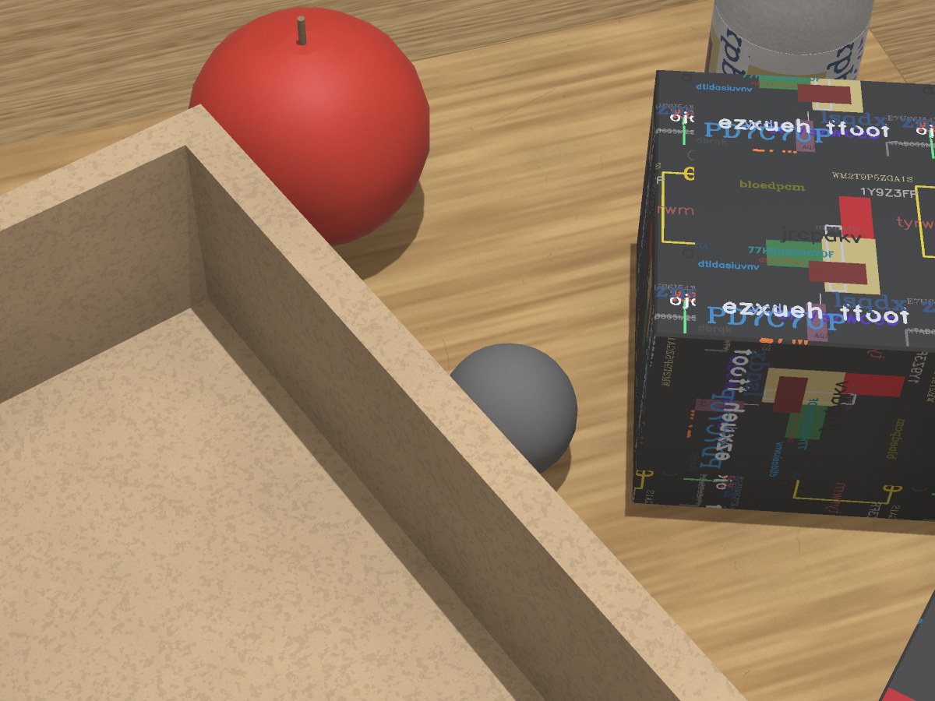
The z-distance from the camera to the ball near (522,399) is 22.1 in.
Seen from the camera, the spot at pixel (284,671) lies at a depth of 21.4 in.
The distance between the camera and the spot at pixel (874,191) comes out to 22.0 in.
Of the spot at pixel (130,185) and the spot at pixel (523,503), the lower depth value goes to the spot at pixel (523,503).
